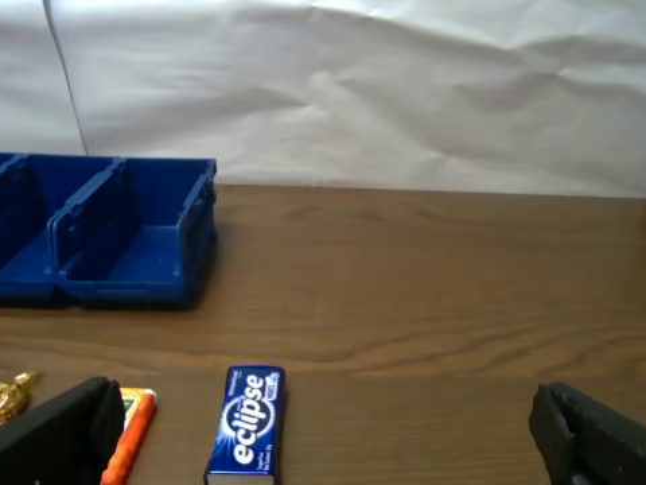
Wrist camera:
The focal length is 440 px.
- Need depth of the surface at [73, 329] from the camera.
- 352 mm from the camera.
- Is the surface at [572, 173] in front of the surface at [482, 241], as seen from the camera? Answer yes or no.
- No.
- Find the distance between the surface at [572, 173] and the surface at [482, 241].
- 222 mm
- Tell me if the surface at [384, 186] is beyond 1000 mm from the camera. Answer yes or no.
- No.
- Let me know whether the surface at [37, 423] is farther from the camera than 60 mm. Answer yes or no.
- Yes.
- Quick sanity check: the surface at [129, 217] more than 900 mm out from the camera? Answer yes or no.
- No.
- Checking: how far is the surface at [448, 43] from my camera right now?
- Roughly 518 mm.
